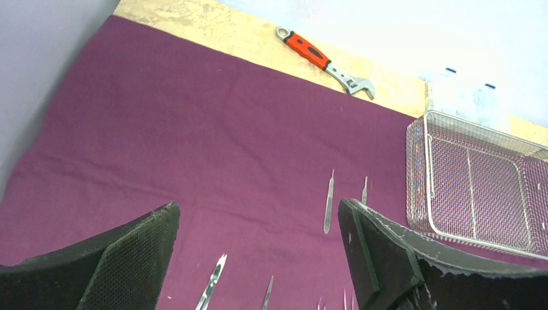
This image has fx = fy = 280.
- how far do I still have to push forward to be even with the dark-purple cloth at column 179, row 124
(a) 151 mm
(b) 278 mm
- (b) 278 mm
- Determine the left-right offset of the dark-purple cloth from the fingertips.
(a) 160 mm to the left
(b) 160 mm to the right
- (a) 160 mm to the left
